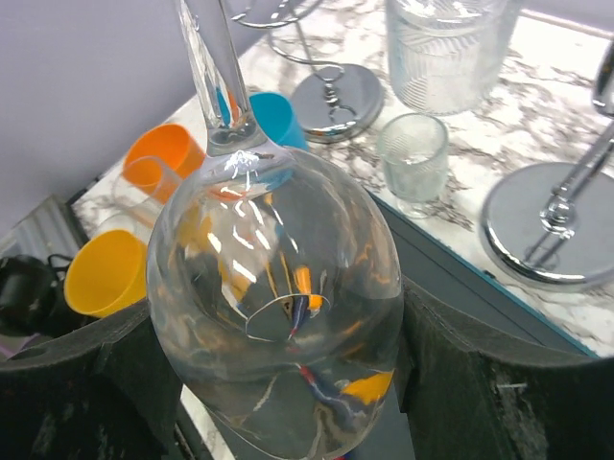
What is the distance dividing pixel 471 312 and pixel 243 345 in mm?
318

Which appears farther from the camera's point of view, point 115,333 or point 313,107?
point 313,107

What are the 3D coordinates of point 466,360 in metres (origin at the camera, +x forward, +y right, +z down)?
(0.073, 0.031, 0.025)

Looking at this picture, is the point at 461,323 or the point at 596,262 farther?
the point at 596,262

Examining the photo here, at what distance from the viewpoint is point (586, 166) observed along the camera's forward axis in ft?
0.911

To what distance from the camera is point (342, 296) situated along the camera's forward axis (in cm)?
7.7

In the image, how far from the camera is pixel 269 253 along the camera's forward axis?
0.071 meters

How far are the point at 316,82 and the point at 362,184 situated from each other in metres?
0.205

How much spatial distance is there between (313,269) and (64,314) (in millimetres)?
537

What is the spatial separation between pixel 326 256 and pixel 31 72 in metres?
0.712

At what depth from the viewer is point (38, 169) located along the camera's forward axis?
66.4 centimetres

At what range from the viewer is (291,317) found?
74mm

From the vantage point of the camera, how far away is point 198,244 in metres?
0.074

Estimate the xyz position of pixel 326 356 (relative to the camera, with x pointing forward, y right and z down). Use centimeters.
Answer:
(7.8, 0.3, 2.6)

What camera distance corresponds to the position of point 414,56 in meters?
0.199

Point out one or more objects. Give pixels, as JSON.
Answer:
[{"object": "wine glass", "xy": [277, 287]}]

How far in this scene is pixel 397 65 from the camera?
0.701 feet

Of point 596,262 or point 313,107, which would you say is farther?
point 313,107
